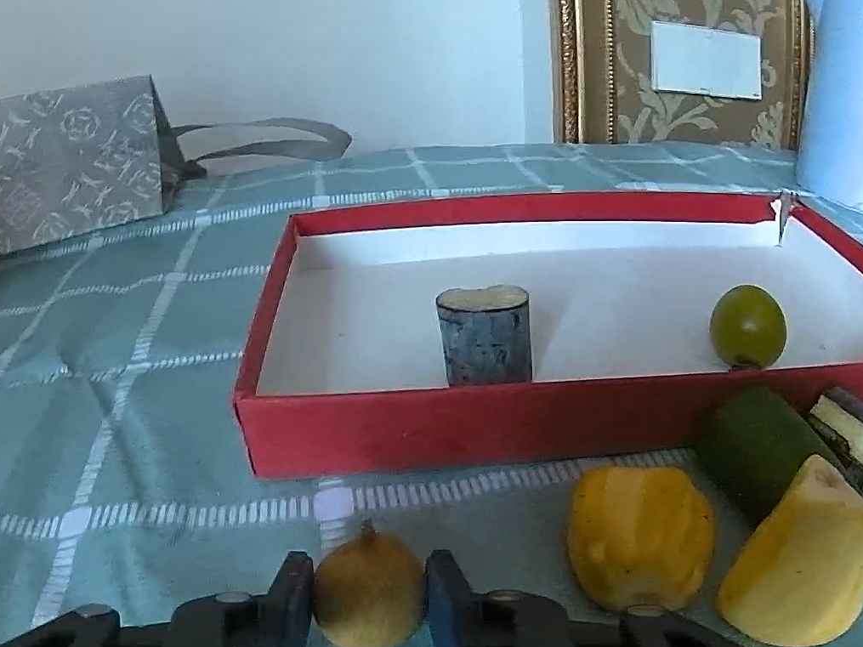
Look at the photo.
If a robot told to pick up whichever of the green round fruit at (746, 319) or the small brownish-yellow fruit at (367, 584) is on the right grabbed the wrong one, which did it grab?
Answer: The small brownish-yellow fruit
Using screen coordinates where y increases downward, is the dy needed to move a cursor from the small brownish-yellow fruit at (367, 584) to the green round fruit at (746, 319) negative or positive?
Answer: Negative
With one ping from a sonar on the camera, would it pick up the echo off the small brownish-yellow fruit at (367, 584) after the one off the green round fruit at (746, 319)?
Answer: No
